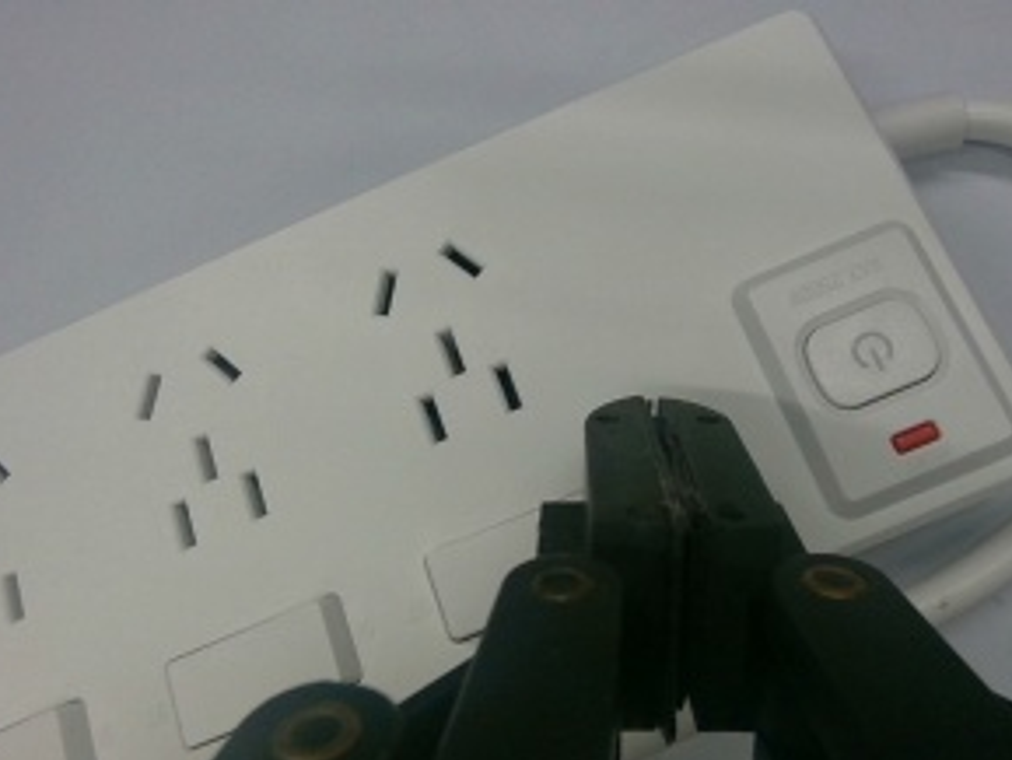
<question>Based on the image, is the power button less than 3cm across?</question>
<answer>Yes.</answer>
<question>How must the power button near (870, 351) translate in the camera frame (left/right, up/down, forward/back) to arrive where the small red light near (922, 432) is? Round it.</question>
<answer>Right: 1cm, down: 1cm, back: 0cm.</answer>
